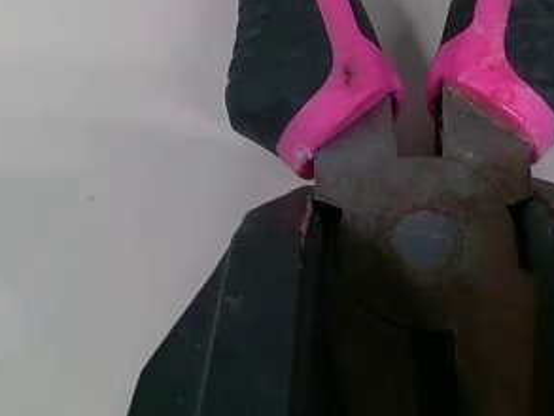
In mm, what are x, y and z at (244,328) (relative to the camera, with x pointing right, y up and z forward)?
(-3, -11, 68)

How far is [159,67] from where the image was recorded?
4.43 inches

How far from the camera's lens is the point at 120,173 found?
11.0cm

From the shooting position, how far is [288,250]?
0.252 feet

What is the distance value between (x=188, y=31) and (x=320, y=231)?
0.04 m

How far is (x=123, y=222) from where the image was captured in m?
0.11

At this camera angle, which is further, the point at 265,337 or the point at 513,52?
the point at 513,52

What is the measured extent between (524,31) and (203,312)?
0.05 metres

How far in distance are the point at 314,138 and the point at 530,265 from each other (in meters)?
0.03

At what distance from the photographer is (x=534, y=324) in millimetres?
83

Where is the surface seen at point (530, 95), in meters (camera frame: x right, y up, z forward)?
(0.031, 0.014, 0.087)

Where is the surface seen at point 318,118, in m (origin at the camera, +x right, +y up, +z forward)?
(0.005, 0.011, 0.088)

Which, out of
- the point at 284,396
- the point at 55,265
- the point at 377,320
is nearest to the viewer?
the point at 284,396

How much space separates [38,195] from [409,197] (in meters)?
0.05

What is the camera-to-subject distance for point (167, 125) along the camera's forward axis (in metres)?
0.11

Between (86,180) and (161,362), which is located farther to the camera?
(86,180)

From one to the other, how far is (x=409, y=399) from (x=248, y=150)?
0.144 feet

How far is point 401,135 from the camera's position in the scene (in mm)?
109

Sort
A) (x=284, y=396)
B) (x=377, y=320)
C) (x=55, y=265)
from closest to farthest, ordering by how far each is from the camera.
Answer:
(x=284, y=396) < (x=377, y=320) < (x=55, y=265)

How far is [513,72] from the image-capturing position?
87mm

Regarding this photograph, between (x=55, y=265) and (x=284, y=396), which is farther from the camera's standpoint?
(x=55, y=265)

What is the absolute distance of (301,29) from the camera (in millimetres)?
91

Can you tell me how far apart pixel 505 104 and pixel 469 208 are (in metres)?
0.01
